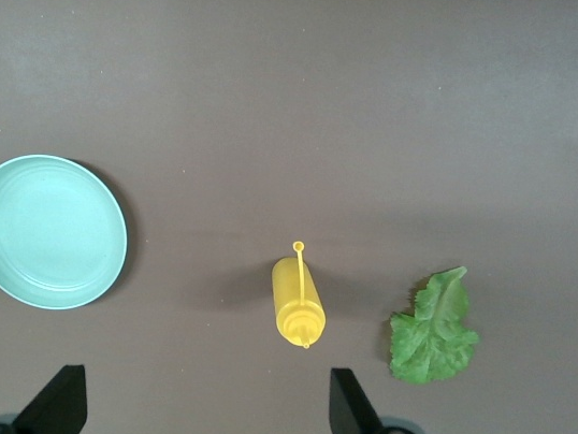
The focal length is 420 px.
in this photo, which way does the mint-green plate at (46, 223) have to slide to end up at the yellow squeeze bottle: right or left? Right.
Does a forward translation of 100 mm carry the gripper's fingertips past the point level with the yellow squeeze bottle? No.
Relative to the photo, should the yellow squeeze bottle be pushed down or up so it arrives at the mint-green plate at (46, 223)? Up.
